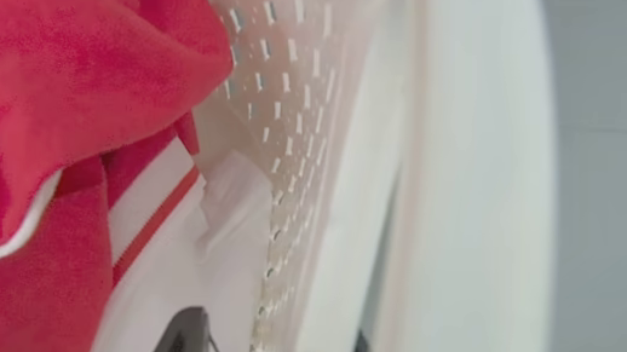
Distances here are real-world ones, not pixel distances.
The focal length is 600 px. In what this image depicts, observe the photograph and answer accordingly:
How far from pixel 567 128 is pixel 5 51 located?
0.184 m

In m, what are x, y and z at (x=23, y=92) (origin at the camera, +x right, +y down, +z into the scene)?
(-0.052, -0.015, 0.103)

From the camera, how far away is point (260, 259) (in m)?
0.155

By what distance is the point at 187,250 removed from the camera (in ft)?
0.484

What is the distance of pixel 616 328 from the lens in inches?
8.06

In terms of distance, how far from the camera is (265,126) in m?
0.157

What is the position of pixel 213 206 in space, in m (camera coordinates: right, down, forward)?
(-0.026, 0.008, 0.156)

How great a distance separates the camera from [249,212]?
0.513 feet

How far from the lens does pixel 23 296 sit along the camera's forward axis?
11.8cm

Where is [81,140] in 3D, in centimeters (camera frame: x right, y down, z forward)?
(-4.3, -0.6, 10.8)

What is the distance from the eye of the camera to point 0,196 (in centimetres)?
10.2

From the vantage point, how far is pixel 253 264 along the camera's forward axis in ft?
0.505

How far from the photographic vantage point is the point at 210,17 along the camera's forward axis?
0.138 m
